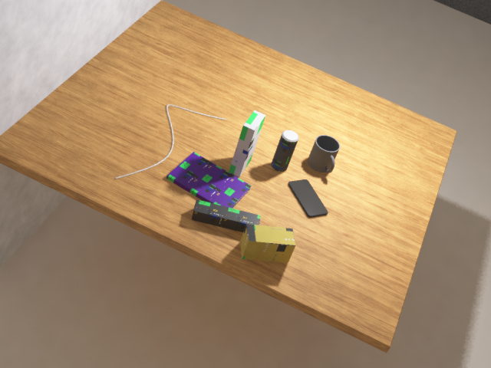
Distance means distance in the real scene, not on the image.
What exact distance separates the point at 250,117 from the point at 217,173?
198 millimetres

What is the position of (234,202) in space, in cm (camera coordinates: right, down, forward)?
(-3.2, 5.2, 209.1)

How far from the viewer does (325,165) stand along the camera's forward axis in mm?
2280

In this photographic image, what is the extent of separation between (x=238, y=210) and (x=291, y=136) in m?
0.307

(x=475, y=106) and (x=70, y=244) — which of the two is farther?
(x=475, y=106)

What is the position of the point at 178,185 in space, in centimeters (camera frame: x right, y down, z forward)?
(-19.5, 0.3, 210.1)

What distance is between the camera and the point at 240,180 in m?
2.163

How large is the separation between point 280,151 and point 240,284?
0.697 meters

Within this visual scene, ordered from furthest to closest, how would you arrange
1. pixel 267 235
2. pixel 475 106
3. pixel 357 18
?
pixel 357 18 → pixel 475 106 → pixel 267 235

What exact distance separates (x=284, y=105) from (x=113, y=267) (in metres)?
0.846

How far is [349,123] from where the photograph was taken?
2.528 m

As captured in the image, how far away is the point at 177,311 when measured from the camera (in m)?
2.540

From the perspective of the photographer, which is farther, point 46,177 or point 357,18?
point 357,18

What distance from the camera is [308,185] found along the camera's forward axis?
7.307 feet

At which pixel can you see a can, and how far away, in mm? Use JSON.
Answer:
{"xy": [285, 150], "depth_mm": 2190}

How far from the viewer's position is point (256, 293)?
2.684 m

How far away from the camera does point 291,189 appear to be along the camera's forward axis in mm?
2206

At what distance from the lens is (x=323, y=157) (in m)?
2.258
